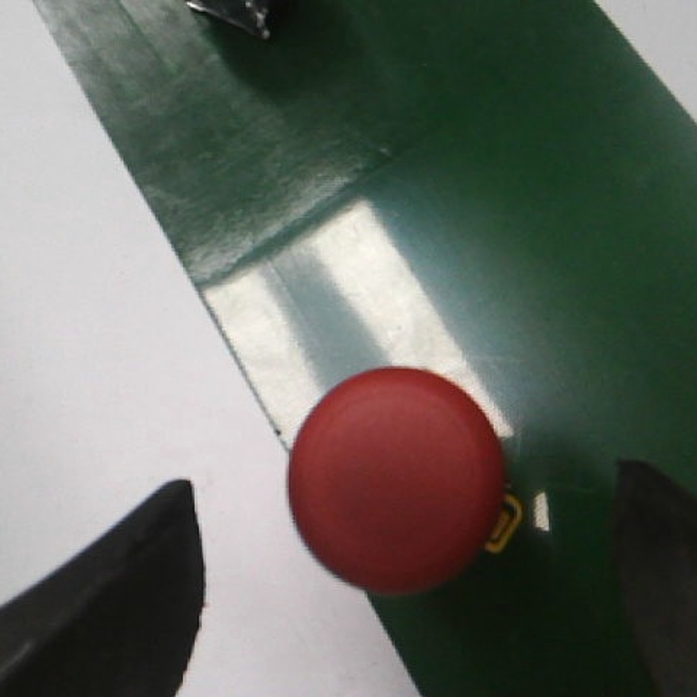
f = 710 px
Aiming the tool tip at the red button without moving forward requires 3 millimeters to the left and 22 millimeters up.
